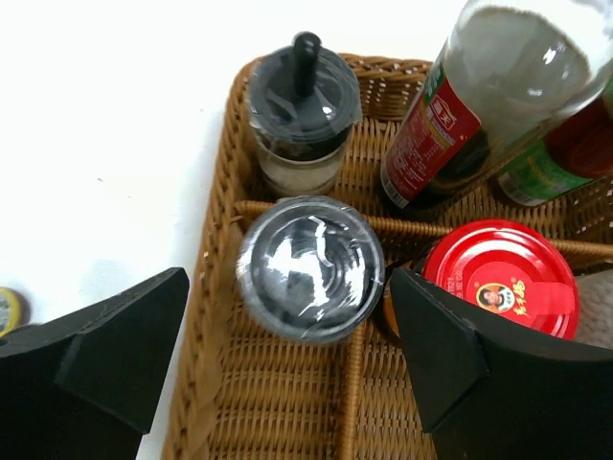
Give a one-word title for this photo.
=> Condiments
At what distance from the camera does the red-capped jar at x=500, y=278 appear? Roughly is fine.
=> about 16 cm
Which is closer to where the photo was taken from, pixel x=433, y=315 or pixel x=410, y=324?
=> pixel x=433, y=315
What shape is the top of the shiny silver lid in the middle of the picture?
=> Round
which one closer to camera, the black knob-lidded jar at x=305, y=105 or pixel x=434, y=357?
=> pixel x=434, y=357
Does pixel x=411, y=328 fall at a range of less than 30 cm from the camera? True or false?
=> true
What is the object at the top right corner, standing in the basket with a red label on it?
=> A glass bottle
